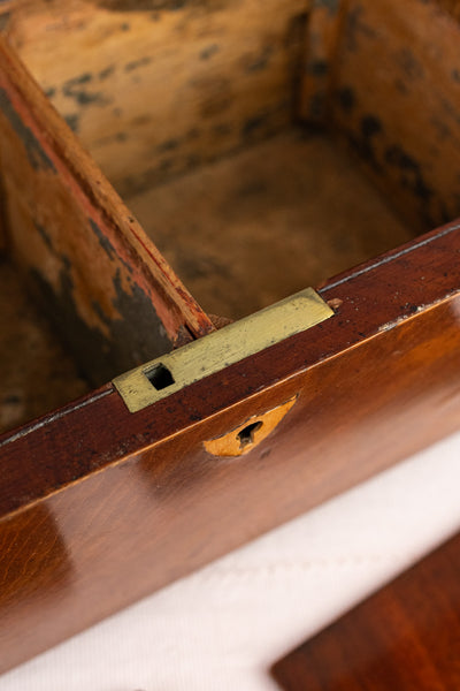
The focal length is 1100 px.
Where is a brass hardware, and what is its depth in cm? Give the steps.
Position in the image: (222, 348)
Endpoints: (121, 394), (323, 302)
Span in the image = √((323 - 121)² + (394 - 302)²) = 222 px
Actual span ≈ 5.2 cm
Depth = focal length · actual span / span in the image = 1100 · 5.2 / 222 = 25.8 cm
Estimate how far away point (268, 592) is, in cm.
34.6
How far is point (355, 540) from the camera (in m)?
0.36
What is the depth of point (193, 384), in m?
0.25
